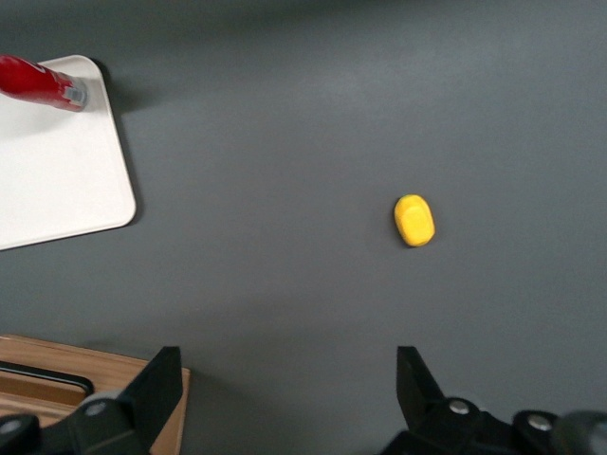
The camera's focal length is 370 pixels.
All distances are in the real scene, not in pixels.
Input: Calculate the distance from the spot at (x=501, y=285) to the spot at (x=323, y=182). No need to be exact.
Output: around 34 cm
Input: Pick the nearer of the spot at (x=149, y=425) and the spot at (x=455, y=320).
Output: the spot at (x=149, y=425)
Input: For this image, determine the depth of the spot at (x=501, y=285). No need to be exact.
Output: around 60 cm
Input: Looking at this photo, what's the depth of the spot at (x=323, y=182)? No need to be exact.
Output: around 58 cm
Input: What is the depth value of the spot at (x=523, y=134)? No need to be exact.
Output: around 56 cm
